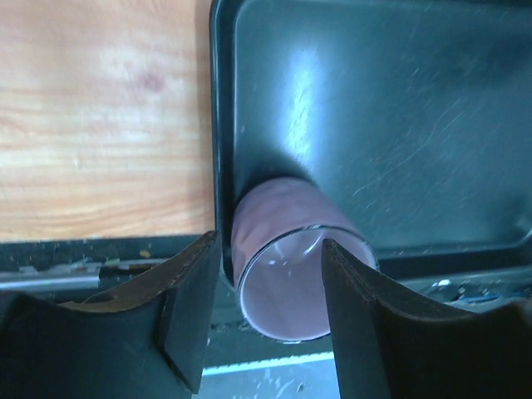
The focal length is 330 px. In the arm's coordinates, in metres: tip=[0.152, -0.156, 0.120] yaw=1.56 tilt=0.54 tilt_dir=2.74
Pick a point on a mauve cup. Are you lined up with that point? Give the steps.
Mauve cup: pixel (283, 220)
Going straight down, the gripper lands at: (240, 175)
Error right in the image: about 0.015 m
Error up in the image: about -0.005 m
Image right, in the arm's axes = (cos(yaw), sin(yaw)) = (cos(1.56), sin(1.56)) = (0.011, 1.000)
Image up, in the arm's axes = (-sin(yaw), cos(yaw)) = (-1.000, 0.011)
Move = error right * image right + error up * image up = 0.015 * (0.011, 1.000) + (-0.005) * (-1.000, 0.011) = (0.005, 0.015) m
Target = tip + move = (0.152, -0.156) + (0.005, 0.015) = (0.157, -0.141) m
Distance to move = sqrt(0.005^2 + 0.015^2) = 0.016 m
Lined up (within 0.02 m)? 0.016 < 0.02, so yes
